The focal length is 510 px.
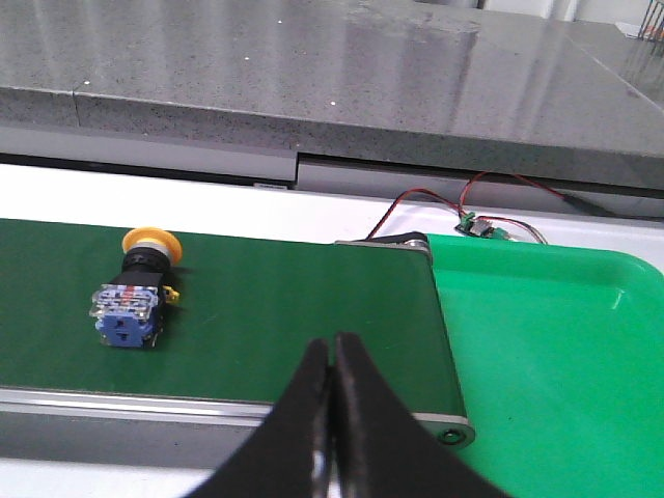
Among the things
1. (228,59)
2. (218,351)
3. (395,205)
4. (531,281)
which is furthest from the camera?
(228,59)

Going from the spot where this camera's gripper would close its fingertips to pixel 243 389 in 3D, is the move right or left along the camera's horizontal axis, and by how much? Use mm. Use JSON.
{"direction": "left", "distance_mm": 52}

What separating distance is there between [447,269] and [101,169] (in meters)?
0.399

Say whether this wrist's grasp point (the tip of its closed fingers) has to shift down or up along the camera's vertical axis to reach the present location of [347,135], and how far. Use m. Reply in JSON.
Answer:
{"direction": "up", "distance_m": 0.139}

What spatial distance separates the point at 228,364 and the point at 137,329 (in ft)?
0.183

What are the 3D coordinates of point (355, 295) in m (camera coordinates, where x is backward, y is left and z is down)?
(-0.361, -0.019, 0.041)

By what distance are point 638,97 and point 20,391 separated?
30.06 inches

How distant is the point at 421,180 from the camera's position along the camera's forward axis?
1.923 ft

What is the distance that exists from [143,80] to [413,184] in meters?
0.321

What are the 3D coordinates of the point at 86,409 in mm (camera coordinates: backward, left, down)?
(-282, 132, 94)

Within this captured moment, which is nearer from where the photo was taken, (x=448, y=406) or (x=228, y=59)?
(x=448, y=406)

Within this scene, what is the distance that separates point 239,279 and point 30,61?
15.98 inches

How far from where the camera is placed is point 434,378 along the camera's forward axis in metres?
0.309

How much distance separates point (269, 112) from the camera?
53.1cm

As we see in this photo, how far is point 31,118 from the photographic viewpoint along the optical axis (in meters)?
0.535

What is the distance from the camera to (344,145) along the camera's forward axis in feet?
1.784

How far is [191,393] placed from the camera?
286 mm

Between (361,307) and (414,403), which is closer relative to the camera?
(414,403)

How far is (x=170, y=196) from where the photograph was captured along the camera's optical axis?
554mm

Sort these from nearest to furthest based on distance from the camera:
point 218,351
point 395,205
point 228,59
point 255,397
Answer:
point 255,397
point 218,351
point 395,205
point 228,59

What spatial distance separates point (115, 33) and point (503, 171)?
52.1 cm

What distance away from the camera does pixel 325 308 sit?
0.348 metres

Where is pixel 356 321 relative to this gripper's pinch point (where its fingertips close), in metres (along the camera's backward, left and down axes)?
(-0.225, -0.016, 0.024)

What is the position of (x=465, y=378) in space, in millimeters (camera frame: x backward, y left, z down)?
(-393, -105, 108)

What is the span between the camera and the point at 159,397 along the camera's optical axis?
28.3cm

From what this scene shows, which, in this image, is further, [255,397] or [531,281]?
[531,281]

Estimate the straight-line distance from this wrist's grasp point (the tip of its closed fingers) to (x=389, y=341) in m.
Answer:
0.219
